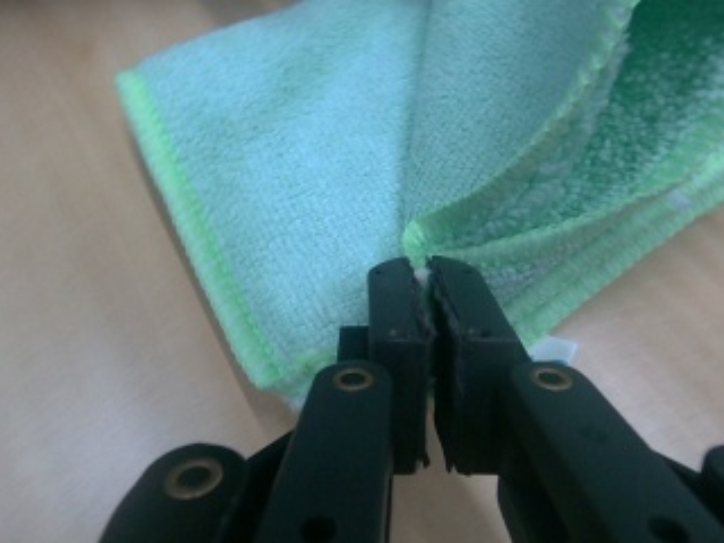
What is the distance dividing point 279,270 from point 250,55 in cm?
6.5

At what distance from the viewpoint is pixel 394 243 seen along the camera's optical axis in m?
0.100

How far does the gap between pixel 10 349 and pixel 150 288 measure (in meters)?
0.038

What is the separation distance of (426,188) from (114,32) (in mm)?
140

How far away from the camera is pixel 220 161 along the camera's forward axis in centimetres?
11.8

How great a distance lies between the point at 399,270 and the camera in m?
0.091

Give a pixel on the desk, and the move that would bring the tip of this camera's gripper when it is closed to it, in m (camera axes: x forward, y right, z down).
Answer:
(23, 315), offset (0.021, -0.102, 0.005)

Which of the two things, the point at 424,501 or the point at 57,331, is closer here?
the point at 424,501

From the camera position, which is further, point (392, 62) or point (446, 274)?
point (392, 62)

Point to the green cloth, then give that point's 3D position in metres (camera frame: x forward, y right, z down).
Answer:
(351, 145), at (0.116, -0.002, -0.030)

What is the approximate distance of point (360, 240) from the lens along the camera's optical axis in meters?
0.101

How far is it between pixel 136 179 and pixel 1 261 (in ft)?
0.141

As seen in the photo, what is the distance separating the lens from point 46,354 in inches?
5.05

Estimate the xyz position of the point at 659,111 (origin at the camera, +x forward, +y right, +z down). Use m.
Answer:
(0.092, 0.057, -0.031)

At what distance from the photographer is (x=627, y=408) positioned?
0.108 m

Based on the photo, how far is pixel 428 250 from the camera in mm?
98

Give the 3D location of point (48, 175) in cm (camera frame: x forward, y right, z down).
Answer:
(15.2, -9.5, -2.9)

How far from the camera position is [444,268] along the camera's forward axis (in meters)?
0.088

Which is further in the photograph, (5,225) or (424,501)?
(5,225)
